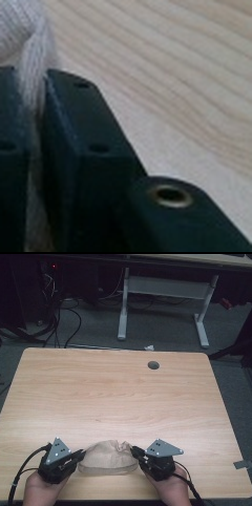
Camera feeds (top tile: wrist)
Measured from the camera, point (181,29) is 21.2 cm away.
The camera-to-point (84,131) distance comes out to 8.2 cm.
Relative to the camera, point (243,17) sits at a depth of 22.2 cm.
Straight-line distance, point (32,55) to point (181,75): 9.2 cm.
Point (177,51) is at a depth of 20.5 cm.
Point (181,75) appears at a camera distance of 19.8 cm.
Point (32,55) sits 11.5 cm from the camera.
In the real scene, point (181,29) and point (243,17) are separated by 2.7 cm, point to point.
